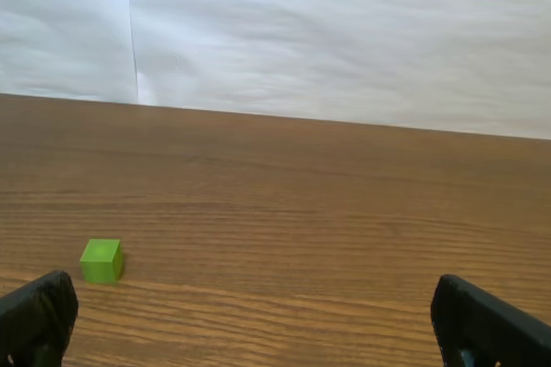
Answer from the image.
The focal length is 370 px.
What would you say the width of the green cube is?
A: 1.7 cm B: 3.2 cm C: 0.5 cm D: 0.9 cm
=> B
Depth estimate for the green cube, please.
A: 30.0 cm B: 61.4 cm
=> A
